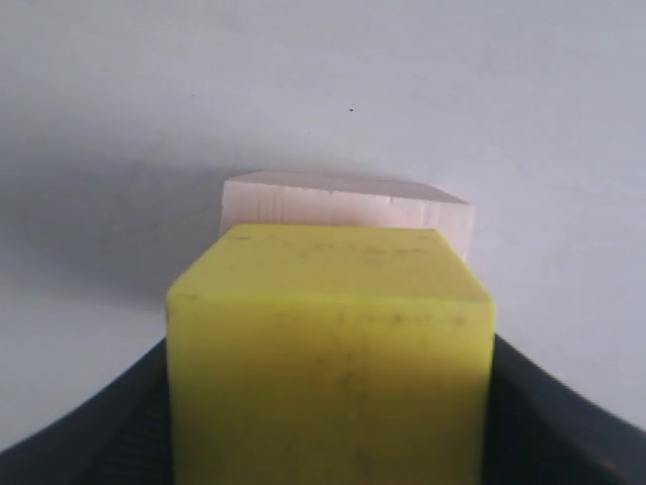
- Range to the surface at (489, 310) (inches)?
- 3.4 in
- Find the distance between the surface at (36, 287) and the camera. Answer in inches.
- 10.3 in
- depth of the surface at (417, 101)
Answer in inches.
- 9.1 in
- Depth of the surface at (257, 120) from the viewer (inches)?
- 9.4 in
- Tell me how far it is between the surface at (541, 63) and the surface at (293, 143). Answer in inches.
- 4.6 in
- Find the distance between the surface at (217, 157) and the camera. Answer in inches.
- 9.6 in
